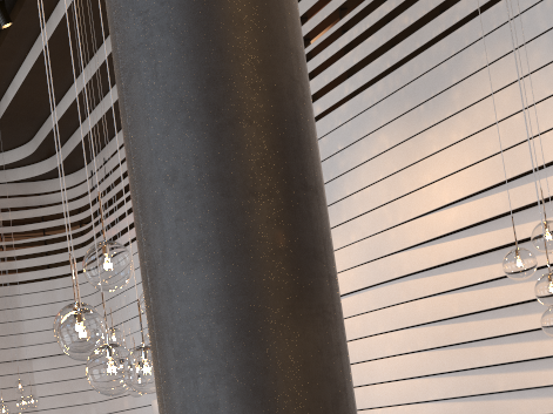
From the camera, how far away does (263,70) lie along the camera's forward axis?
1929 mm

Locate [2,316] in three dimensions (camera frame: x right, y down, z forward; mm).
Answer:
(-3744, 1477, 13898)

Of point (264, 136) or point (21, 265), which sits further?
point (21, 265)

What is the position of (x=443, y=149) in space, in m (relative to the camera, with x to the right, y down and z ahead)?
(1.09, -0.37, 7.03)

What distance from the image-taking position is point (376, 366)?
773 centimetres

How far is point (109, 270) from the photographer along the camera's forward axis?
3.33 m

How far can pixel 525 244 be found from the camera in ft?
21.4

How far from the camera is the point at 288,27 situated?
201cm

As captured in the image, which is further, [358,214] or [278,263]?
[358,214]

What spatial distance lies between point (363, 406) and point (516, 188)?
90.9 inches

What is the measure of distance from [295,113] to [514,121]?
15.2ft

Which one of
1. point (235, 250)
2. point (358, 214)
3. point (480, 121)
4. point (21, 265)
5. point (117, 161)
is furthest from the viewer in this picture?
point (21, 265)

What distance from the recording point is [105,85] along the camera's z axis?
1179 cm

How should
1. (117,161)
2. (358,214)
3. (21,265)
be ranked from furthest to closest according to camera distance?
(21,265)
(117,161)
(358,214)

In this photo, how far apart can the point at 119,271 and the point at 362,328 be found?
15.5 ft

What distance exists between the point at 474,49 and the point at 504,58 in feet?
0.93

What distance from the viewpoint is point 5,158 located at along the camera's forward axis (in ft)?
46.7

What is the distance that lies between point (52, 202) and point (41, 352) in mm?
2164

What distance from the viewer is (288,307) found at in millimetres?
1834

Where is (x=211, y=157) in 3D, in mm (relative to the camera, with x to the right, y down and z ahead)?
(-116, -87, 1869)

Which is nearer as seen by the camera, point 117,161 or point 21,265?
point 117,161

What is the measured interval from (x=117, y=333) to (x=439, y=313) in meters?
2.47

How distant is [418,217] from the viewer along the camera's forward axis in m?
7.32
